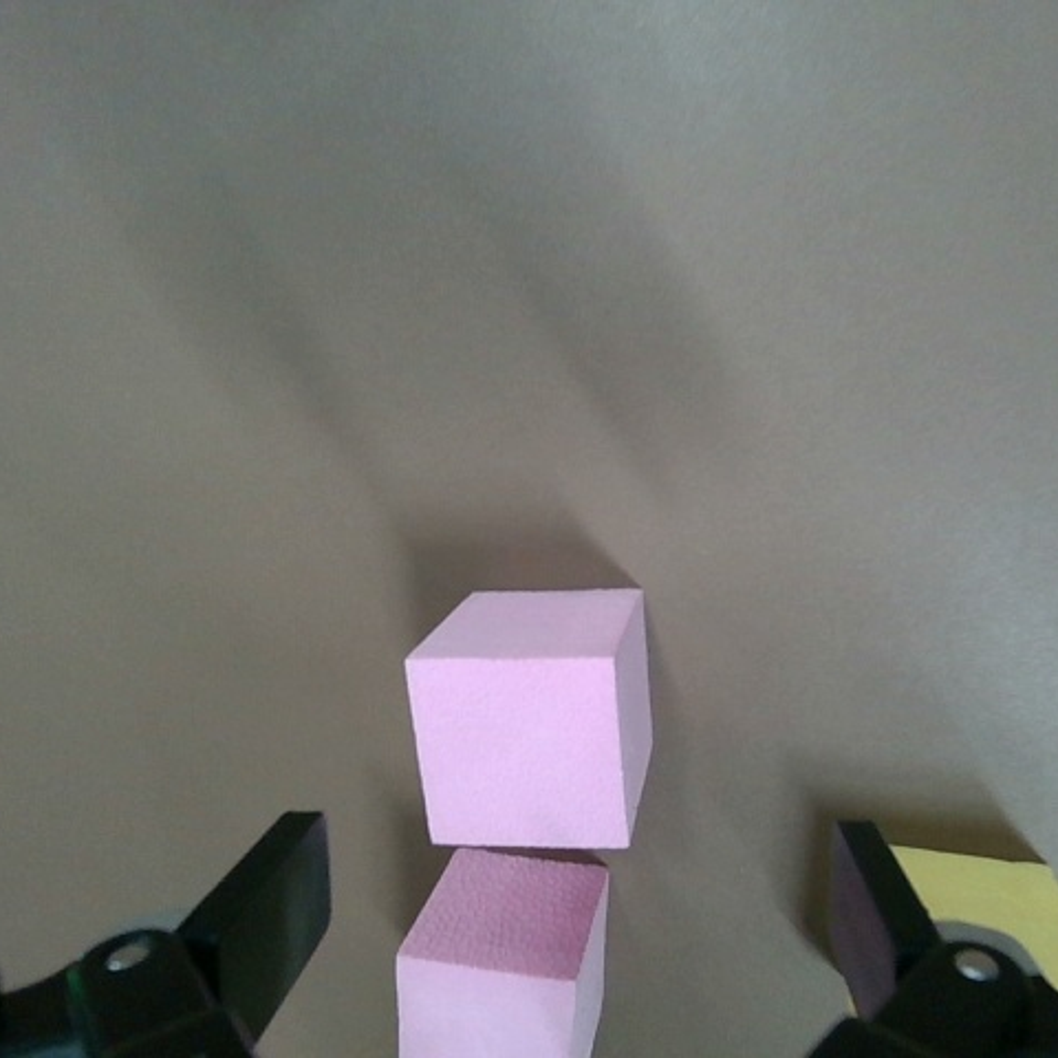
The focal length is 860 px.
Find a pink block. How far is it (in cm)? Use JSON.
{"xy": [527, 684], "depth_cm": 23.7}
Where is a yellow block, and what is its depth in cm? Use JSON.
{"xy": [1012, 898], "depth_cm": 27.8}
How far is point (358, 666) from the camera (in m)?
0.316
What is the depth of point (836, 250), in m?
0.258
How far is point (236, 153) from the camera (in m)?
0.277
